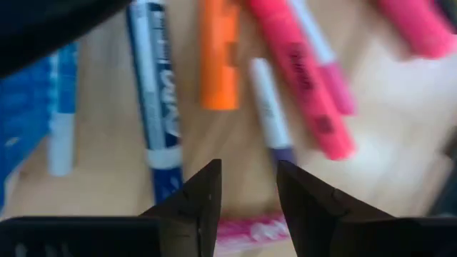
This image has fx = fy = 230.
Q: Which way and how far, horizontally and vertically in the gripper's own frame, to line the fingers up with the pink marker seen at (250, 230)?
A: right by 0.2 cm, then down by 4.4 cm
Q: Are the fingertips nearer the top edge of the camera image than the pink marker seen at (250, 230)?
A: yes
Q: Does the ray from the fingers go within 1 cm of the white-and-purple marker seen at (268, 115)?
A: no
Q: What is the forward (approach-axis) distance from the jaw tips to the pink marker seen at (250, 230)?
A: 0.9 cm
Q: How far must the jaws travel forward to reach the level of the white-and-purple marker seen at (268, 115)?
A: 2.6 cm
